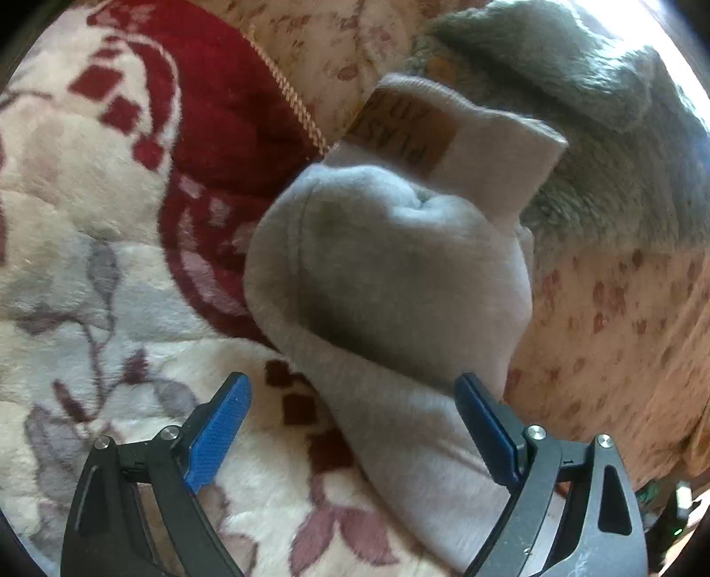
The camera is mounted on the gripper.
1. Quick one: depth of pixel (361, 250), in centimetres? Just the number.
10.3
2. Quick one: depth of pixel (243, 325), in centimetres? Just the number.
15.5
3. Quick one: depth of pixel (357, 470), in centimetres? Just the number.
14.3
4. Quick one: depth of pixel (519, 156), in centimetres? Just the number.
8.7
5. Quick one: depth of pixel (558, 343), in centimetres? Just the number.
20.2
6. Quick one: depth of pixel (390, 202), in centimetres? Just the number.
9.2
